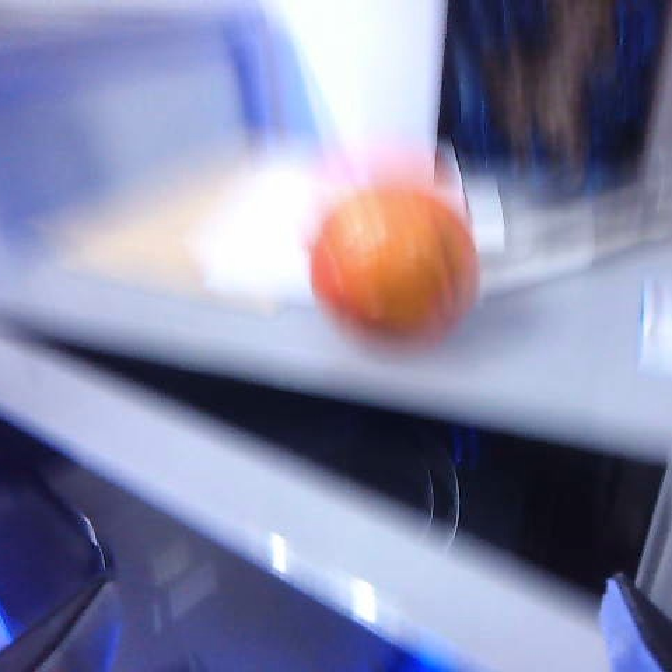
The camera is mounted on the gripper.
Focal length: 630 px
gap fingertips the orange at (392,262)	16cm
